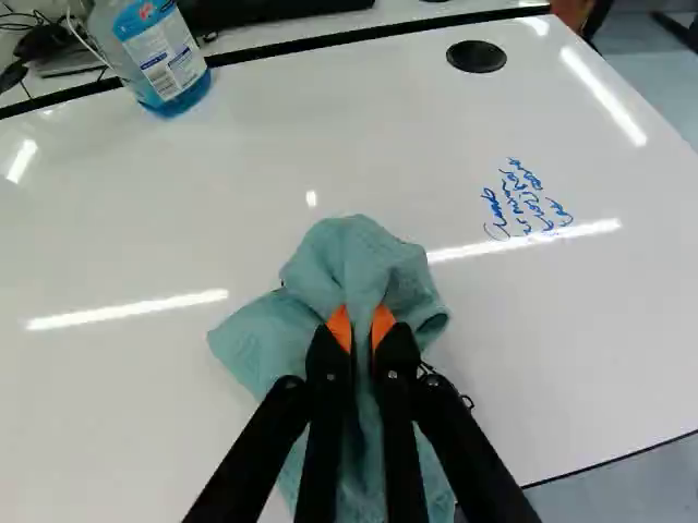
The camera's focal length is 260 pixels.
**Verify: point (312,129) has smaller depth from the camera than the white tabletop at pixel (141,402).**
No.

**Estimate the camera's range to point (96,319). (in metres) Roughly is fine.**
0.25 metres.

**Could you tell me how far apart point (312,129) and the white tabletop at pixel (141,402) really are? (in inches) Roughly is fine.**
14 inches.

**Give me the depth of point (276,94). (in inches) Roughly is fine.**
15 inches.

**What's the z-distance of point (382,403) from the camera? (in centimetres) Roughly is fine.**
12 centimetres.

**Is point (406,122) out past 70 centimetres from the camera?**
No.

